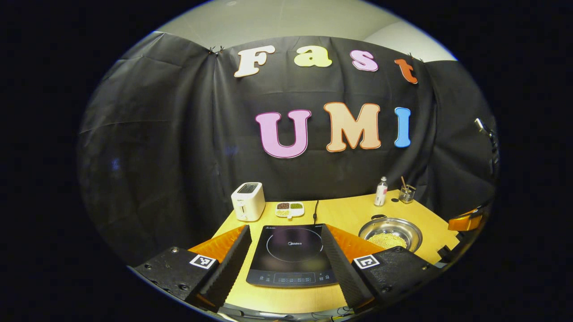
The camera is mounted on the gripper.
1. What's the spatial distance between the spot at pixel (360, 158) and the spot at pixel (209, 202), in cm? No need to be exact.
roughly 97 centimeters
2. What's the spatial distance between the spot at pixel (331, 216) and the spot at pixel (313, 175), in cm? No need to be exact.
roughly 28 centimeters
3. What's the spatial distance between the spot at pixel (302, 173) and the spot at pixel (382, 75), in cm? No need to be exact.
roughly 93 centimeters
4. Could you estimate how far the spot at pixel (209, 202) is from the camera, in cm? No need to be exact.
roughly 79 centimeters
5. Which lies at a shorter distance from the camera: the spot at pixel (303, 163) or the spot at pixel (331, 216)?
the spot at pixel (331, 216)
